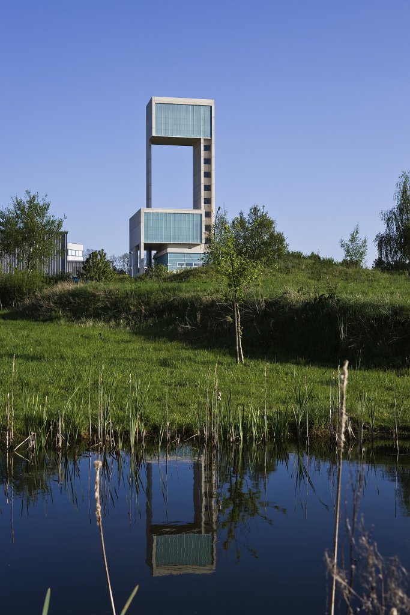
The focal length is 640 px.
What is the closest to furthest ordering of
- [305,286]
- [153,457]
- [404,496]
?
1. [404,496]
2. [153,457]
3. [305,286]

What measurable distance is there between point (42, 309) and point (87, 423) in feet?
70.4

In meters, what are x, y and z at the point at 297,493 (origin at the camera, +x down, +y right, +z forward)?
(2.39, 1.19, 8.27)

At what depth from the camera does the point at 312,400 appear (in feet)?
41.7

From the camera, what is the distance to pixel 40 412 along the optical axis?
36.4ft

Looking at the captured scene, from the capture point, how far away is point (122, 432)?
10609mm

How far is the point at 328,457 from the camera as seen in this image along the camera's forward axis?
9.91 meters

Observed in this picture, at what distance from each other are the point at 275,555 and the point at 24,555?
2.43 meters

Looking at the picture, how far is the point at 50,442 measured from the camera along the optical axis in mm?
10234

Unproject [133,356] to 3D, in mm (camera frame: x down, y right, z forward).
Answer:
(1454, -2124, 19156)

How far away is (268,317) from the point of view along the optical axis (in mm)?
22844

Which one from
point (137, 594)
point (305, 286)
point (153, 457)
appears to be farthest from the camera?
point (305, 286)

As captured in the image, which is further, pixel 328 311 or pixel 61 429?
pixel 328 311

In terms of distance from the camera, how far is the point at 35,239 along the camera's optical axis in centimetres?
5891

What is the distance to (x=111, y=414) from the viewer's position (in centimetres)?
1137

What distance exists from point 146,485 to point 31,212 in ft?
175

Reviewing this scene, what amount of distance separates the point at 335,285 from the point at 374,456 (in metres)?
18.8

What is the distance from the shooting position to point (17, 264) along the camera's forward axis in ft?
161

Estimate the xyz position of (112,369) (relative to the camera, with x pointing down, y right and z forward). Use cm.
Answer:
(157, -234, 1631)

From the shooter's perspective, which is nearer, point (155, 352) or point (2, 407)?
point (2, 407)

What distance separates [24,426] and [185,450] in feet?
8.80

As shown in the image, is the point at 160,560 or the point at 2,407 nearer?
the point at 160,560

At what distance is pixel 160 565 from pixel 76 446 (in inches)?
173
